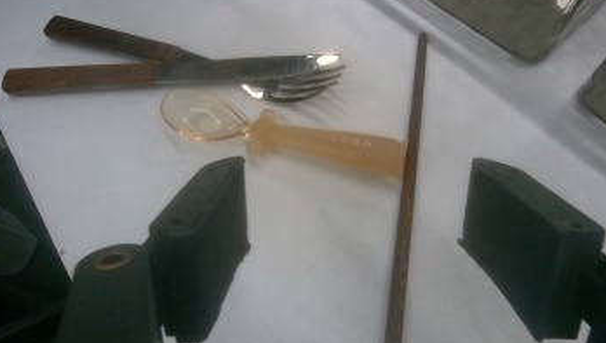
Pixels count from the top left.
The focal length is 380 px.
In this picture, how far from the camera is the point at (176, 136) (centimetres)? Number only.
21.2

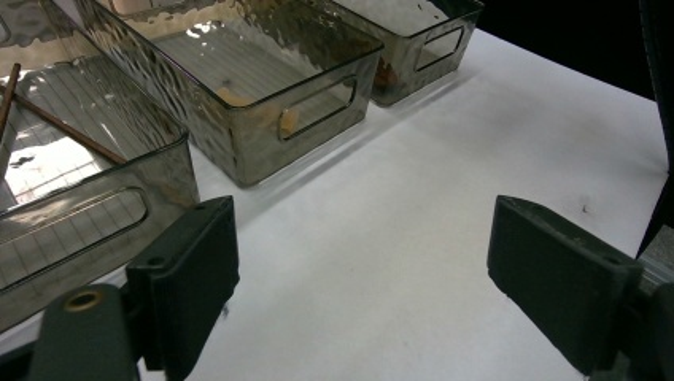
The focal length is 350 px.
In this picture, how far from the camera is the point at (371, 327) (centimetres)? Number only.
20.8

